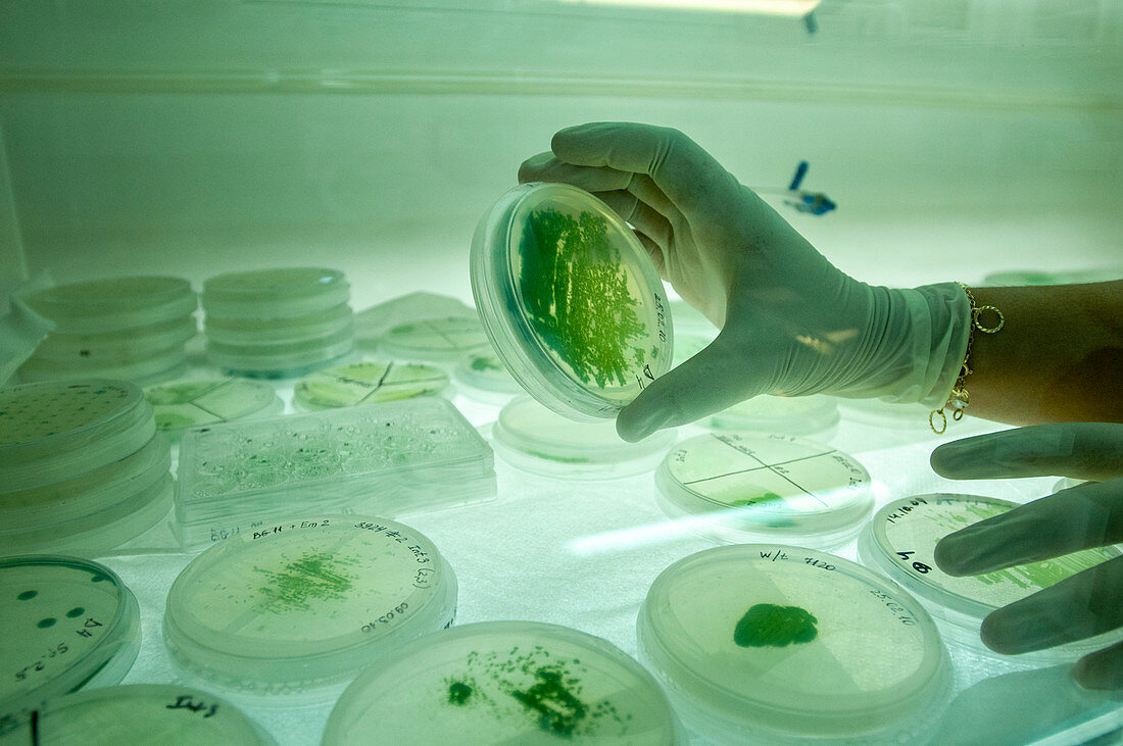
Question: Judging from the image, how far is pixel (136, 449) from the round petri dish at (505, 692)?
Answer: 18.5 cm

Question: Is pixel (929, 358) more than 20 cm from where the picture was taken? (yes/no)
Answer: yes

Question: is the petri dish held in hand at (571, 300) closer than 20 cm to the camera
(yes/no)
Answer: no

Question: The gold bracelet at (966, 367) is how far from the petri dish held in hand at (571, 300)?
Answer: 17.1 cm

Question: Compute the norm of the vector from the white latex glove at (754, 285) to pixel (254, 185).
Answer: 30.8 cm

